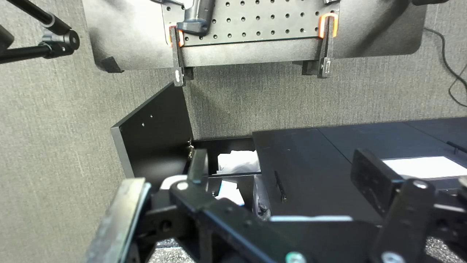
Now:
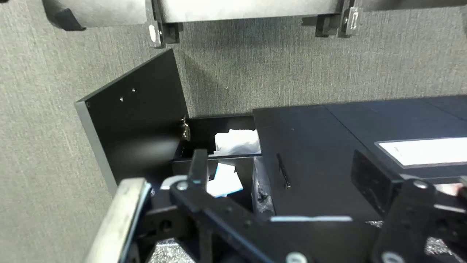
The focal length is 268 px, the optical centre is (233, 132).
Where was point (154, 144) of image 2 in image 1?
[166, 163]
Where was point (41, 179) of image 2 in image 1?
[51, 199]
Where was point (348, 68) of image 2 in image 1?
[338, 95]
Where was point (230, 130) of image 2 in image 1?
[232, 151]
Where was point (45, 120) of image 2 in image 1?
[59, 142]
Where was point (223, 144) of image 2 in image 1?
[226, 164]
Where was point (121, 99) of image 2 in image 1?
[142, 123]
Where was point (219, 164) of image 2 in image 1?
[223, 181]
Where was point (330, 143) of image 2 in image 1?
[322, 162]
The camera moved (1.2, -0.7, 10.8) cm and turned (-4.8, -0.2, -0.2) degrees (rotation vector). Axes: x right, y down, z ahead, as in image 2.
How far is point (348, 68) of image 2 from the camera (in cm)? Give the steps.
In image 1: (338, 95)
Lens distortion: small
Without the rotation = (338, 95) rotated by (4.8, 0.2, 0.2) degrees = (341, 72)
Disparity in x = 341 - 348 = -7 px, too small to triangulate
Depth by eye ~ 127.6 cm
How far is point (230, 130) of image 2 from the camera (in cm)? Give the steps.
In image 1: (232, 151)
Lens distortion: small
Without the rotation = (232, 151) rotated by (4.8, 0.2, 0.2) degrees = (233, 129)
Disparity in x = 233 - 230 = 3 px, too small to triangulate
Depth by eye ~ 128.2 cm
